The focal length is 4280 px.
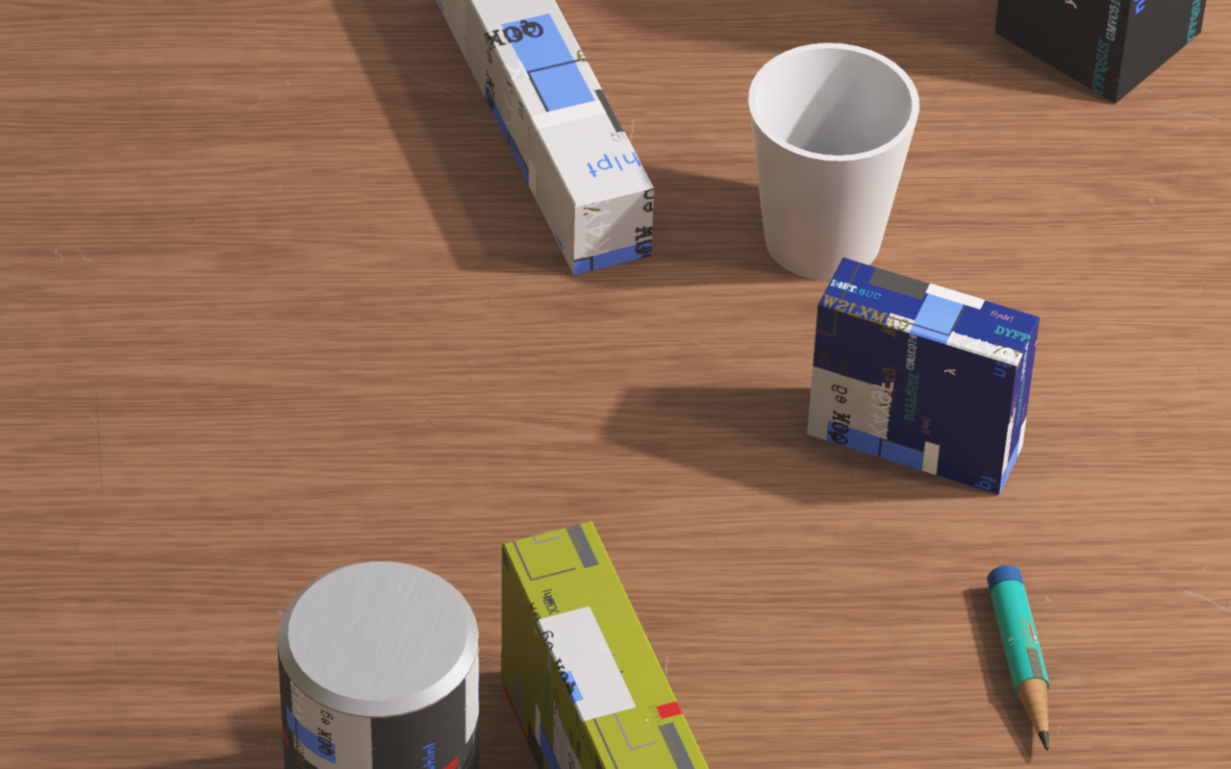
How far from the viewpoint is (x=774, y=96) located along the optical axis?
1.84 m

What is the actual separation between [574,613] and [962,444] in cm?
22.5

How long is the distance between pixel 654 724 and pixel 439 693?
0.267 feet

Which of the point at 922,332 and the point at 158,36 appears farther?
the point at 158,36

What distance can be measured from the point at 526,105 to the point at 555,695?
349 millimetres

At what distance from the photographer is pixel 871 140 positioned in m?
1.86

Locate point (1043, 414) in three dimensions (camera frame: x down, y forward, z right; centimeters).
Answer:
(1.3, 180.6, 18.1)

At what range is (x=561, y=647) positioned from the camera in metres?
1.60

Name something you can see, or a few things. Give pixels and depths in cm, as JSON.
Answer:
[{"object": "marker", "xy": [1020, 645], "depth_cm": 170.2}]

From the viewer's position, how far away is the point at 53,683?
66.74 inches

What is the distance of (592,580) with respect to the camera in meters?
1.62

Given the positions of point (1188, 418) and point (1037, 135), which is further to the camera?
point (1037, 135)

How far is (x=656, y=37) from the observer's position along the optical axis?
6.430ft

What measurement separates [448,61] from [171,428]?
253 mm

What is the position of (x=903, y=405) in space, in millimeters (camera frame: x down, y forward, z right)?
(8, 1758, 118)

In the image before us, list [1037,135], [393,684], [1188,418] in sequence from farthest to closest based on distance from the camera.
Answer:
[1037,135], [1188,418], [393,684]

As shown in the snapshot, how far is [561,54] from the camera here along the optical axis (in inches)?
74.32

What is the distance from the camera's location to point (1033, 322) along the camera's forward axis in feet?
5.68
